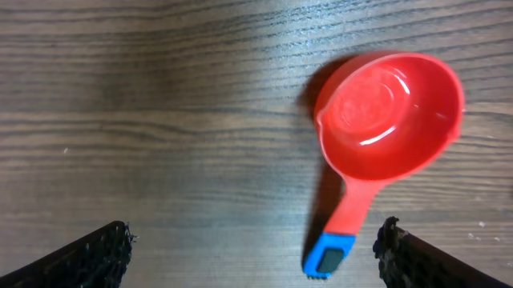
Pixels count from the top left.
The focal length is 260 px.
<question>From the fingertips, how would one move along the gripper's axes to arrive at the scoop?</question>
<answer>Right: 7.1 centimeters, up: 3.3 centimeters, forward: 6.2 centimeters.</answer>
